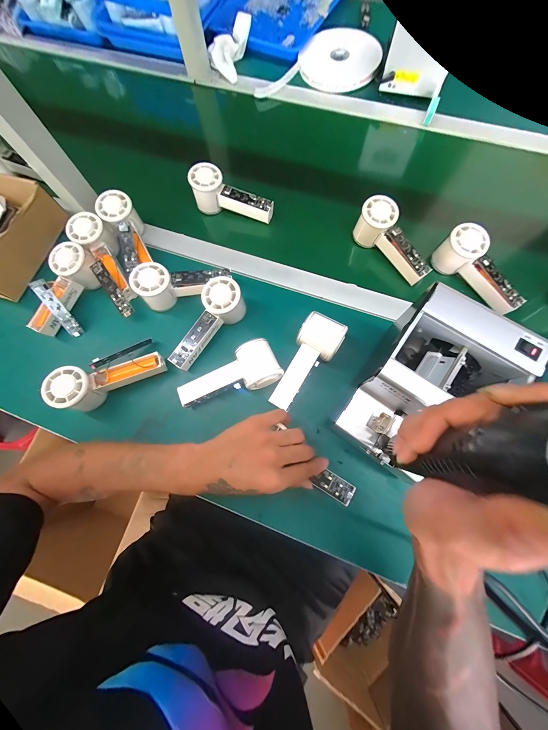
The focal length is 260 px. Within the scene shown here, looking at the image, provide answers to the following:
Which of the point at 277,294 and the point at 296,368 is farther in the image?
the point at 277,294

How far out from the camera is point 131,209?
0.43 m

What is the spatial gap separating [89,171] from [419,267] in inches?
36.92

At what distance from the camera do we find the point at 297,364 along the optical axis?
14.42 inches

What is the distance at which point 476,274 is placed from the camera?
1.310ft

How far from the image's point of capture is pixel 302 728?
24.1 cm

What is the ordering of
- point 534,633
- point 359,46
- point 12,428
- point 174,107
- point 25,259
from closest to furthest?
point 534,633
point 25,259
point 359,46
point 174,107
point 12,428

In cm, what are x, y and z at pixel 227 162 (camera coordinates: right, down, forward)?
(-14.5, -63.0, 79.2)

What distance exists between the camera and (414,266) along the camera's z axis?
40.3 centimetres

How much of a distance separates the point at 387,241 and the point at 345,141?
526mm

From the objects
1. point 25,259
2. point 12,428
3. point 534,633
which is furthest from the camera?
point 12,428

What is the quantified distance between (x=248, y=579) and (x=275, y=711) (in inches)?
5.38

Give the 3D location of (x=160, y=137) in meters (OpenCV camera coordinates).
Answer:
(-0.355, -0.716, 0.802)

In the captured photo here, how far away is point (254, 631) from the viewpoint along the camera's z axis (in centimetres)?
32.4

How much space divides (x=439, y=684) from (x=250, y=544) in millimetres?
286

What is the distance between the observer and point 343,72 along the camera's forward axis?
57.6 centimetres

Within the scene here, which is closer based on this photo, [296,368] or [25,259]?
[296,368]

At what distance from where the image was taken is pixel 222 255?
1.557 feet

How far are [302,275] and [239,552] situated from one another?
471 mm

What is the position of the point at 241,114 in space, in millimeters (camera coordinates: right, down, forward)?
(-87, -669, 682)

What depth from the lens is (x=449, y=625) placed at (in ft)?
0.57

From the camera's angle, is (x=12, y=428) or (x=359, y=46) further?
(x=12, y=428)

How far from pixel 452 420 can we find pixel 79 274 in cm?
52.4
